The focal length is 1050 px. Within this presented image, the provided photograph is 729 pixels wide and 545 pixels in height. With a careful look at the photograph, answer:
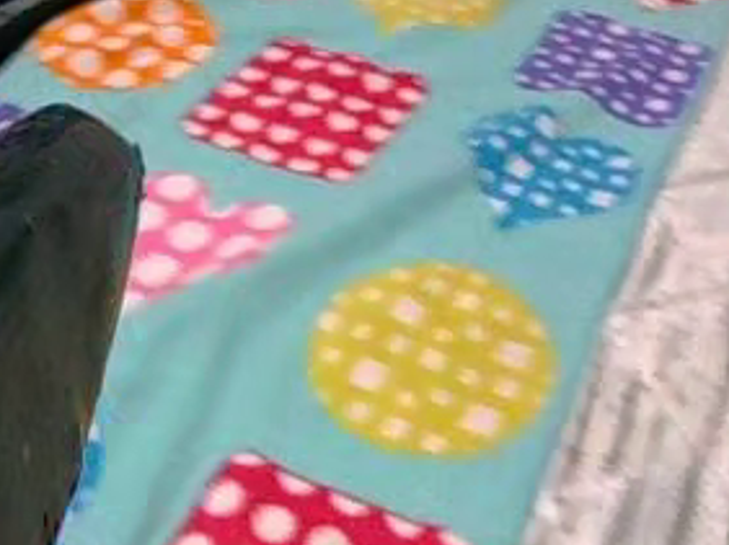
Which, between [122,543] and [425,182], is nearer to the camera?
[122,543]

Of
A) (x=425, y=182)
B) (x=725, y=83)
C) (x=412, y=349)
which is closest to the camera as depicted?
(x=412, y=349)

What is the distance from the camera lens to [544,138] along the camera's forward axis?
0.74 m

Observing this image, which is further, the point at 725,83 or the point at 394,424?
the point at 725,83

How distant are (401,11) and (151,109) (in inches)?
9.16

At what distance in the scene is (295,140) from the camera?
71.1 cm

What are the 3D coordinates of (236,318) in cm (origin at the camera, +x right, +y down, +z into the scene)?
(-7.1, 2.5, 59.8)

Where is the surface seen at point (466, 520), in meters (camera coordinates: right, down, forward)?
(0.049, 0.117, 0.524)

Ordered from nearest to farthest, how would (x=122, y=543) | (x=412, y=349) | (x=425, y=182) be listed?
(x=122, y=543), (x=412, y=349), (x=425, y=182)

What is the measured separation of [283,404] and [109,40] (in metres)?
0.35

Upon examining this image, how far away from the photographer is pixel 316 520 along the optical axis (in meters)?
0.52

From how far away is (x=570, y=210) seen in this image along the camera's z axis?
0.69 metres

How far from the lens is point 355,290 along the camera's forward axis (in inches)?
24.42

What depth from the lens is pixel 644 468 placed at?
21.93 inches

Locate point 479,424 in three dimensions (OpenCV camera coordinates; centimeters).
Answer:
(6.0, 7.8, 56.3)

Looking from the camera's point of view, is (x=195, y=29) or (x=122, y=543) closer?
(x=122, y=543)

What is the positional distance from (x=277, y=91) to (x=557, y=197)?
212 millimetres

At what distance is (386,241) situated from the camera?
0.65m

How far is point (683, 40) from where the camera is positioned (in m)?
0.85

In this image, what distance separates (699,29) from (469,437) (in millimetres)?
480

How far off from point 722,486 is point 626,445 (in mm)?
51

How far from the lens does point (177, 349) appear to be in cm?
57.7

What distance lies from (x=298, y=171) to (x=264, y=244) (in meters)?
0.07
